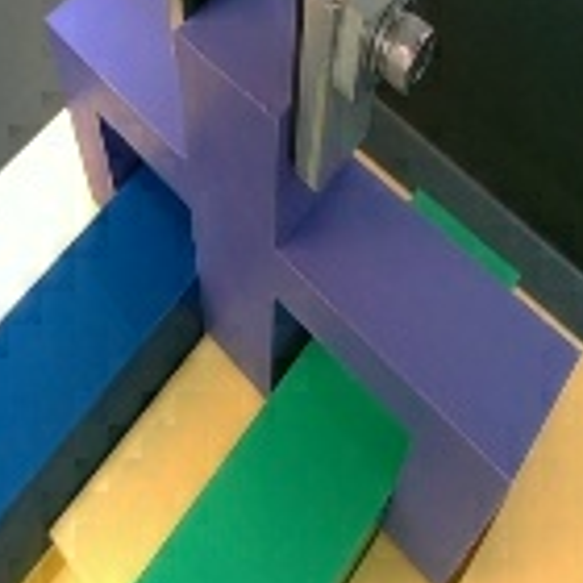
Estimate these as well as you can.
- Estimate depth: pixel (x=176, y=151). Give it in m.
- 0.174 m
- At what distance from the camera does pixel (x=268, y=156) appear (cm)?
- 14.2 cm
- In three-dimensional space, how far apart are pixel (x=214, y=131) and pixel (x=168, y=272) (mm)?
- 55 mm
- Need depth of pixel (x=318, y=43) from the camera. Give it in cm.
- 11.8 cm
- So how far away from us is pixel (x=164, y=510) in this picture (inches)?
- 7.8 in
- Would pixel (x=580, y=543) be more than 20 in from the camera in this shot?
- Nope
